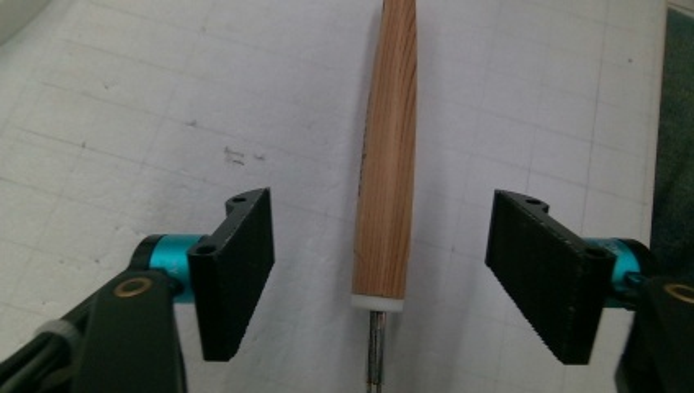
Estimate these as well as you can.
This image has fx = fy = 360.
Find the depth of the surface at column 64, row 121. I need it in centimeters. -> Around 13.5 cm
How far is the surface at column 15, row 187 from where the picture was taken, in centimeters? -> Around 12.8 cm
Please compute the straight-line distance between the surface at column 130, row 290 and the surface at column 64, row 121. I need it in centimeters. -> Around 10.7 cm
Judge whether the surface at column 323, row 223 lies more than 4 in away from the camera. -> Yes
